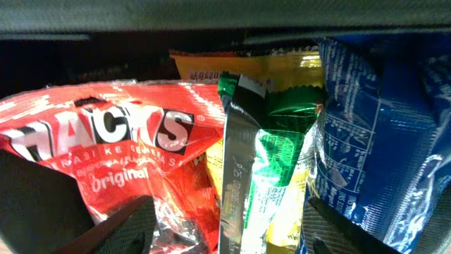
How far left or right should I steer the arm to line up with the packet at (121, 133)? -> Maybe 4.8 cm left.
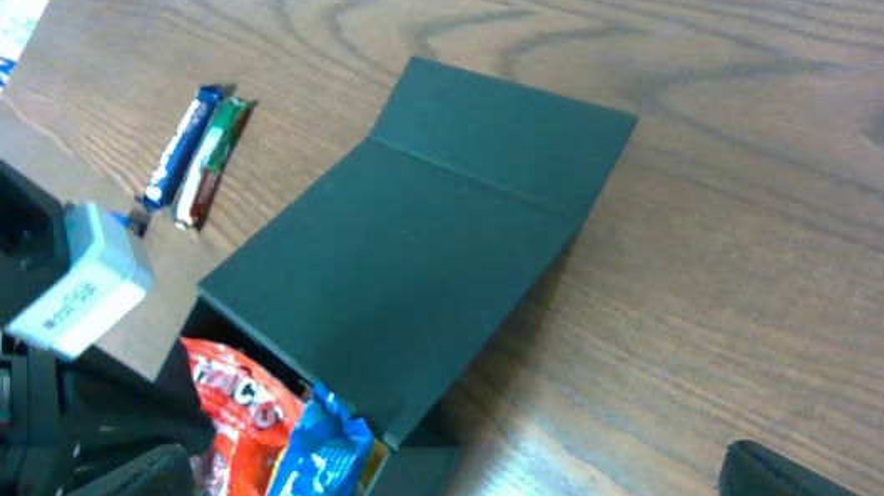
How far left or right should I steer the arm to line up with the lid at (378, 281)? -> Maybe 4.8 cm left.
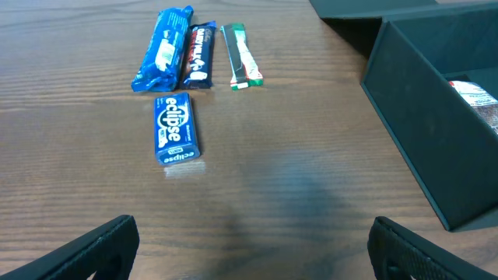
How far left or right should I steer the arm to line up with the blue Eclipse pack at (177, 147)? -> Maybe 6.8 cm left.
